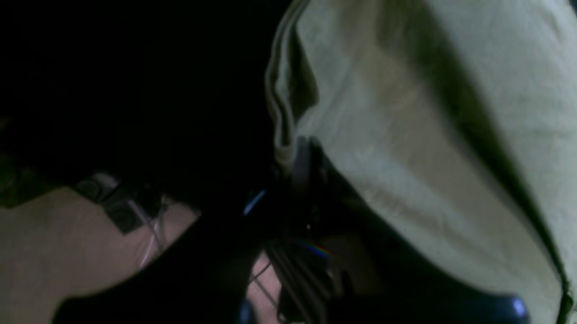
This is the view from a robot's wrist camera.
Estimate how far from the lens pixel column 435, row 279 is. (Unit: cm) 5.2 centimetres
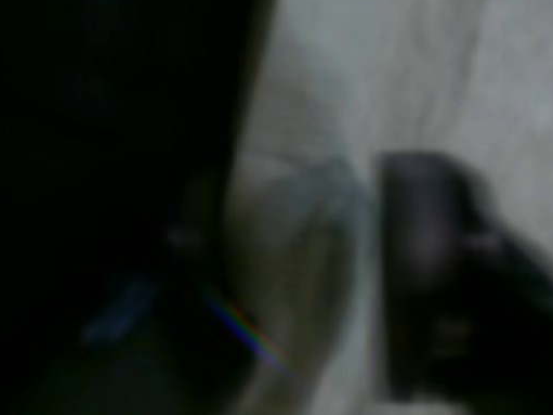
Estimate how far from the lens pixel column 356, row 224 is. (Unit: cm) 10.4 centimetres
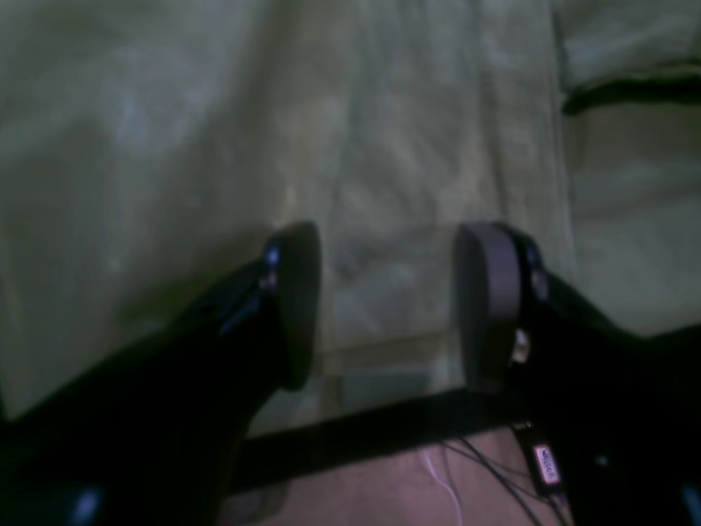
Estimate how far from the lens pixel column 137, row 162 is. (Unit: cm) 12.7 centimetres
